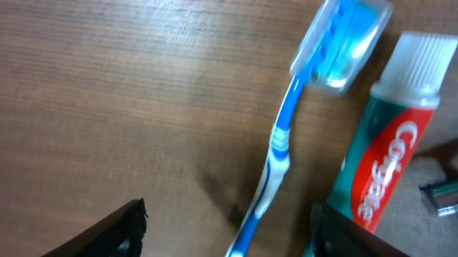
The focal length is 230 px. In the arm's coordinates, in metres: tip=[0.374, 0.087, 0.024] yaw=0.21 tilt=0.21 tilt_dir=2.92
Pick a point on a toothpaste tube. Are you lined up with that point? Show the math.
Toothpaste tube: at (404, 99)
Going straight down, the gripper lands at: (240, 168)
Offset right in the image ≈ 0.060 m
Offset up in the image ≈ 0.047 m
Image right, in the arm's axes = (cos(yaw), sin(yaw)) = (cos(0.21), sin(0.21)) = (0.978, 0.208)
Image up, in the arm's axes = (-sin(yaw), cos(yaw)) = (-0.208, 0.978)
Move = offset right · image right + offset up · image up = 0.060 · (0.978, 0.208) + 0.047 · (-0.208, 0.978) = (0.049, 0.058) m
Goal = tip + move = (0.374, 0.087) + (0.049, 0.058) = (0.423, 0.145) m
Length of the move = √(0.049² + 0.058²) = 0.076 m
Lined up (within 0.02 m)? 0.076 ≥ 0.02, so no
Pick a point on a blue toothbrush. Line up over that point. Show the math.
Blue toothbrush: at (348, 23)
Going straight down, the gripper lands at: (240, 168)
Offset right in the image ≈ 0.041 m
Offset up in the image ≈ 0.071 m
Image right, in the arm's axes = (cos(yaw), sin(yaw)) = (cos(0.21), sin(0.21)) = (0.978, 0.208)
Image up, in the arm's axes = (-sin(yaw), cos(yaw)) = (-0.208, 0.978)
Move = offset right · image right + offset up · image up = 0.041 · (0.978, 0.208) + 0.071 · (-0.208, 0.978) = (0.025, 0.078) m
Goal = tip + move = (0.374, 0.087) + (0.025, 0.078) = (0.399, 0.165) m
Length of the move = √(0.025² + 0.078²) = 0.082 m
Already lined up (within 0.02 m)? 0.082 ≥ 0.02, so no
